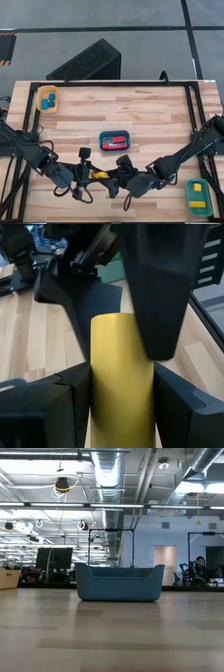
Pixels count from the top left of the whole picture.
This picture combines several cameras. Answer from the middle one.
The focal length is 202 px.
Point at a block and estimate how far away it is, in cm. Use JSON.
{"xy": [120, 379], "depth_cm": 8.6}
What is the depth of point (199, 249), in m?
0.088
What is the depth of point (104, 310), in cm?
14.6
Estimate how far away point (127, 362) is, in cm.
8.6
